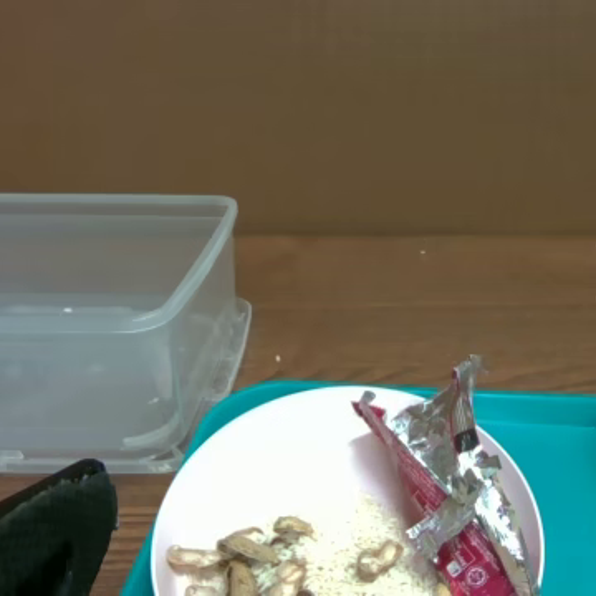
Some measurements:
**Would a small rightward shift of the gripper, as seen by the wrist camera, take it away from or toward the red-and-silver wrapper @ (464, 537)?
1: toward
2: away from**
1: toward

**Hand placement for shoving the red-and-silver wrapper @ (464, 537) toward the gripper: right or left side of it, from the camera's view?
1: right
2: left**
1: right

